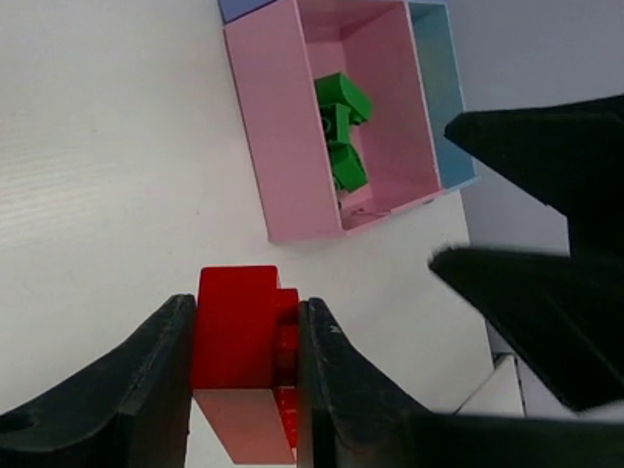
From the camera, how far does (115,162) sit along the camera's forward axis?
14.22 inches

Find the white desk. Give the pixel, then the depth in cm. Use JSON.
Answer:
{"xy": [37, 264], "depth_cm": 31.8}

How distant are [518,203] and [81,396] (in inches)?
27.61

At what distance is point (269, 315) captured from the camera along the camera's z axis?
0.136 metres

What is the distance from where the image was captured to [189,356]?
13.0cm

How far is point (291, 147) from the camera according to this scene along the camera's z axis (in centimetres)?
42.4

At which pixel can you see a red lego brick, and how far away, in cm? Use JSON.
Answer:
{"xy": [234, 334], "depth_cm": 13.4}

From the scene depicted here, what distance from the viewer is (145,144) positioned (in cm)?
38.0

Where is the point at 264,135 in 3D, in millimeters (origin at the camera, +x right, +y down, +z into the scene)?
(-35, -71, 436)

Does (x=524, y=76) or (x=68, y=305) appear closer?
(x=68, y=305)

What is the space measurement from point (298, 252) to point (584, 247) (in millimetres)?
243

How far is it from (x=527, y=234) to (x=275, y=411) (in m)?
0.646

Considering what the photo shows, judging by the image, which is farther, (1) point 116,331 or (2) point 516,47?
(2) point 516,47

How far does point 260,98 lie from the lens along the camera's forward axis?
1.415 ft

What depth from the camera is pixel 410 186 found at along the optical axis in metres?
0.537

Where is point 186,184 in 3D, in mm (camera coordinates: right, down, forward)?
(-85, -33, 402)

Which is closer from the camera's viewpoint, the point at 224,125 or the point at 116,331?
the point at 116,331

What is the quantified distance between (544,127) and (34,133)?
25.9cm

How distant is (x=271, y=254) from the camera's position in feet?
1.510
